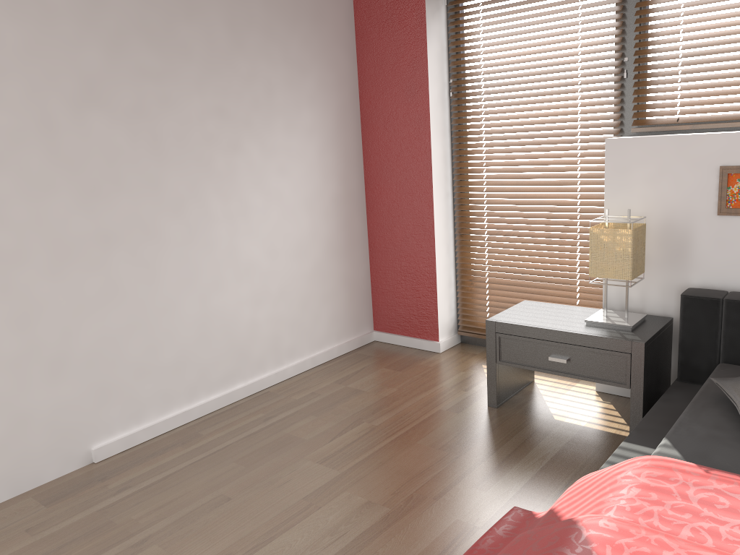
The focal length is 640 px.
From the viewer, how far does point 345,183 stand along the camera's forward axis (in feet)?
12.4

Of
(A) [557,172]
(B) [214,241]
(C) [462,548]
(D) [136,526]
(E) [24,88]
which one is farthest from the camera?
(A) [557,172]

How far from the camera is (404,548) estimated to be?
6.61 ft

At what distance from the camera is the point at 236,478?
2.50 metres

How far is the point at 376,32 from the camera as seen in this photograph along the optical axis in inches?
144

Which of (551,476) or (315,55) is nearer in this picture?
(551,476)

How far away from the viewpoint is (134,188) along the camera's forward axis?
2.75 meters

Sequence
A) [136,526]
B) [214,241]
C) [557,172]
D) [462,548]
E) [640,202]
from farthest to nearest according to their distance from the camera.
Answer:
[557,172] > [214,241] > [640,202] > [136,526] > [462,548]

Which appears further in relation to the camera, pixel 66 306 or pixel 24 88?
pixel 66 306

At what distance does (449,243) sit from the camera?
150 inches

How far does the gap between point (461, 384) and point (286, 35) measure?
2026 mm

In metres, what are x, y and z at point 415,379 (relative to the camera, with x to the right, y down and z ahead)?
(0.24, 0.54, 3.41)

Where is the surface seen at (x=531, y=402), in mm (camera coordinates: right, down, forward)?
(764, 593, 3030)

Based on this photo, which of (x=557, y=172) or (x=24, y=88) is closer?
(x=24, y=88)

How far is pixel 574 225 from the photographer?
3311mm

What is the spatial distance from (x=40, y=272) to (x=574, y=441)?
2232mm

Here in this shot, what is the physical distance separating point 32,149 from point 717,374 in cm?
272

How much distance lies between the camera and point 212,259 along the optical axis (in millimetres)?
3096

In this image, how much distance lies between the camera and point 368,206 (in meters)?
3.94

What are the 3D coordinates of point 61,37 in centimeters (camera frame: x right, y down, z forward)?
(-118, -92, 246)

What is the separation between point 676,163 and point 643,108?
1.40ft

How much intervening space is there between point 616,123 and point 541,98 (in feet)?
1.37

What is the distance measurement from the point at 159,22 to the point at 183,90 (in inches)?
11.6
